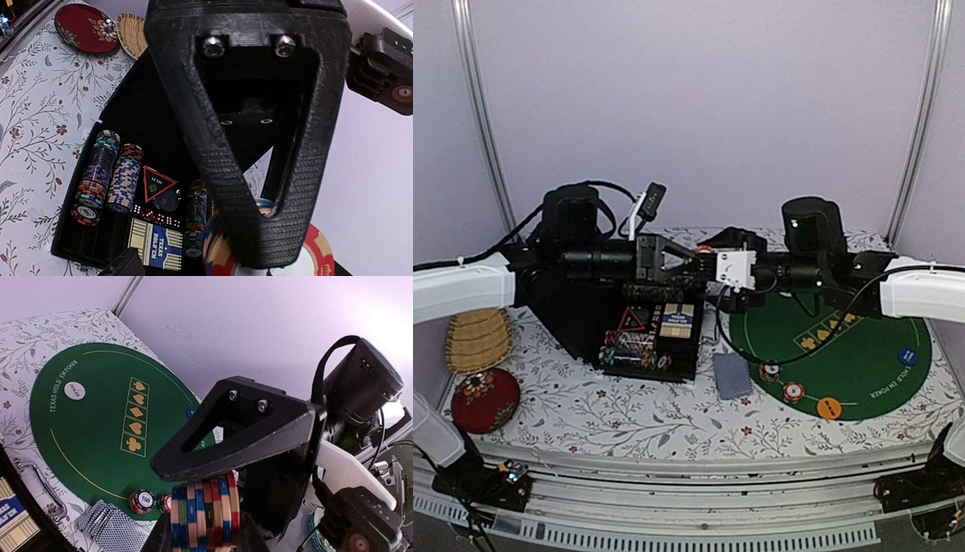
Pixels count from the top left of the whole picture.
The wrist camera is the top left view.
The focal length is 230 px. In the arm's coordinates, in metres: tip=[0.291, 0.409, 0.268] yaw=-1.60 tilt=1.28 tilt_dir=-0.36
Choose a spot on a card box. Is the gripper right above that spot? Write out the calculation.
Card box: at (152, 243)
Where the gripper would land: (75, 270)
Offset right in the picture ~ 0.099 m
Offset up in the picture ~ 0.063 m
Picture right, in the arm's axes = (cos(yaw), sin(yaw)) = (cos(-1.60), sin(-1.60)) = (-0.029, -1.000)
Picture up, in the arm's axes = (-sin(yaw), cos(yaw)) = (1.000, -0.029)
Move = offset right * picture right + offset up * picture up = 0.099 * (-0.029, -1.000) + 0.063 * (1.000, -0.029) = (0.060, -0.101) m
New position = tip + move = (0.291, 0.409) + (0.060, -0.101) = (0.351, 0.308) m
Length of the move = sqrt(0.060**2 + (-0.101)**2) = 0.117 m
Lined up (within 0.02 m)? 0.117 >= 0.02, so no
